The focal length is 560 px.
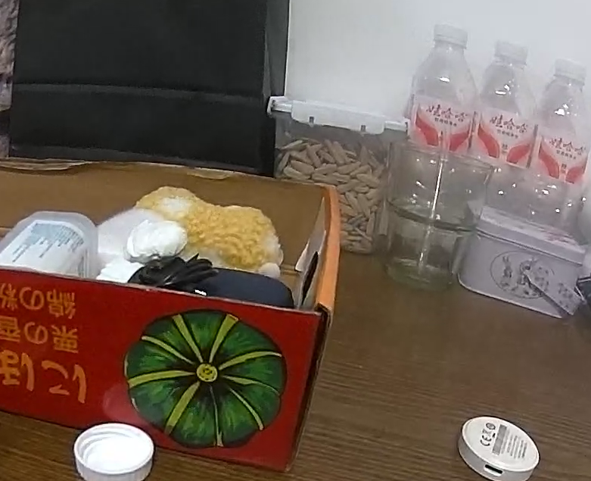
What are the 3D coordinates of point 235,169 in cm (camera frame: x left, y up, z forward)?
(5.1, 6.3, 49.5)

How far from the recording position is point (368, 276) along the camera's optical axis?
460 millimetres

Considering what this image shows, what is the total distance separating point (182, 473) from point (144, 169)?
0.262 m

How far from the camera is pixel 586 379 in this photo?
352mm

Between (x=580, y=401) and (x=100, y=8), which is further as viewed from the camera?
(x=100, y=8)

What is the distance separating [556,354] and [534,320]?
0.058 m

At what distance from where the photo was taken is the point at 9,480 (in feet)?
0.575

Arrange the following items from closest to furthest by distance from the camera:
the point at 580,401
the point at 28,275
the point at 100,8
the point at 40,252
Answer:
the point at 28,275 < the point at 40,252 < the point at 580,401 < the point at 100,8

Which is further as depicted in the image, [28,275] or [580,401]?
[580,401]

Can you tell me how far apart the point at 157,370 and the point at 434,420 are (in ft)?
0.483

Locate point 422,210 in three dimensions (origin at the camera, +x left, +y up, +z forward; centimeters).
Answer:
(-10.8, 2.9, 47.4)

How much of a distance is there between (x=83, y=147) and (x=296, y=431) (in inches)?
15.91

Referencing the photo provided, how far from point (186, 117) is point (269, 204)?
142mm

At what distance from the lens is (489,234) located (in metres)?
0.457

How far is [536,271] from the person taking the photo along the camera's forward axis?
0.455 metres

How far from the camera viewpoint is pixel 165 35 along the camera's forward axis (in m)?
0.479

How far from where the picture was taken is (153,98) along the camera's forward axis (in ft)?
1.619

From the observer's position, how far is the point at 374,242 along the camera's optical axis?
51.0cm

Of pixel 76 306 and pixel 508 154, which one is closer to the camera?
pixel 76 306

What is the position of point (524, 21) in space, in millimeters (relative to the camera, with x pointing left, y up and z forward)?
(-245, 239, 528)

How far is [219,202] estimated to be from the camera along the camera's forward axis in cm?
41.1

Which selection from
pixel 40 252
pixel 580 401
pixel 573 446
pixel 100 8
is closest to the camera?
pixel 40 252

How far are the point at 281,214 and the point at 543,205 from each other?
27.8cm
